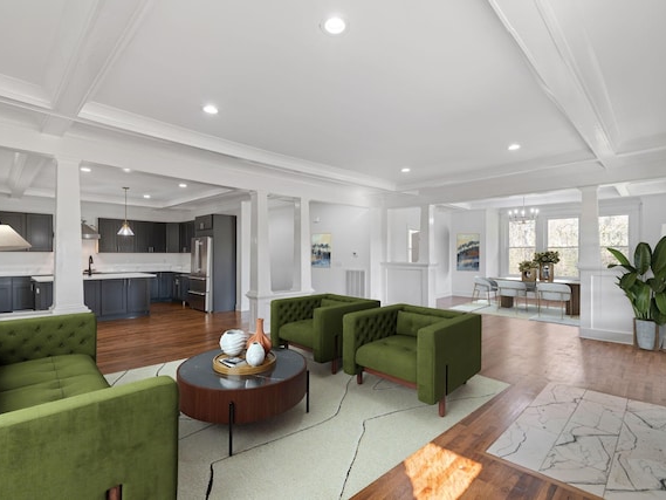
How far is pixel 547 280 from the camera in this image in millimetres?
8055

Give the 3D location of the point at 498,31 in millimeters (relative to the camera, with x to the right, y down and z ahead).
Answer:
(989, -1316, 2212)

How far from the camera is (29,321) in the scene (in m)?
2.89

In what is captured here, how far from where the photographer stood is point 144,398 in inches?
62.1

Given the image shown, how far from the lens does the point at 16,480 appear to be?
4.24ft

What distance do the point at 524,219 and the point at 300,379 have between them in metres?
8.90

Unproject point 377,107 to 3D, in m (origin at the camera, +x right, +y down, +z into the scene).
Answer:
(0.41, -1.32, 3.36)

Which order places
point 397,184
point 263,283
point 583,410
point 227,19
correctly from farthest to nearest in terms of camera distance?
point 397,184
point 263,283
point 583,410
point 227,19

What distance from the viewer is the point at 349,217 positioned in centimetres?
841

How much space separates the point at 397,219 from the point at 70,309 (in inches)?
255

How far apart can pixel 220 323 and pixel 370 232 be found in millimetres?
3695

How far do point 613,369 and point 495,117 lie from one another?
10.2ft

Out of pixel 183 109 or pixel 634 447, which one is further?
pixel 183 109

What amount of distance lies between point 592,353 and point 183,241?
348 inches

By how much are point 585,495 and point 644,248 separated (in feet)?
13.8

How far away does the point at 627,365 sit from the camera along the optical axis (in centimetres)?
432

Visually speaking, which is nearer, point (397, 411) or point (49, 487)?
point (49, 487)

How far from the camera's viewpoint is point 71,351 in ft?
10.0

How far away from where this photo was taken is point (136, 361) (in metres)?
4.31

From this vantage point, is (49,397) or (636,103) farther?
(636,103)

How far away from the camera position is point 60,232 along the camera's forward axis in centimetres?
371

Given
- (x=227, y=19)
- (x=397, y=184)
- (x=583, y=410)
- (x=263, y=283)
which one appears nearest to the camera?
(x=227, y=19)

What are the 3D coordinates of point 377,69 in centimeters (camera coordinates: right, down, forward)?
(32, -131, 265)
